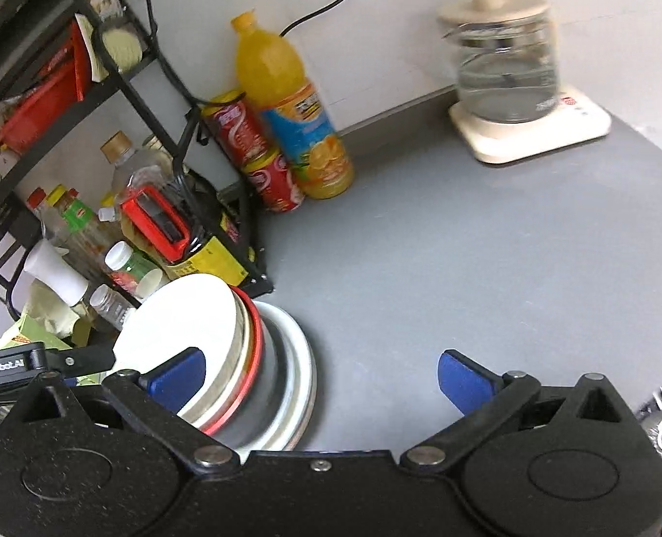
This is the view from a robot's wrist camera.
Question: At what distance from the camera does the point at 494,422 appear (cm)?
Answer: Around 6.6 centimetres.

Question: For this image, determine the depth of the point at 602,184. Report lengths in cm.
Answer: Around 32.8 centimetres.

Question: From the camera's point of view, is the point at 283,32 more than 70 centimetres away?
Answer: No.

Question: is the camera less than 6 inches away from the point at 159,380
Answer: Yes.

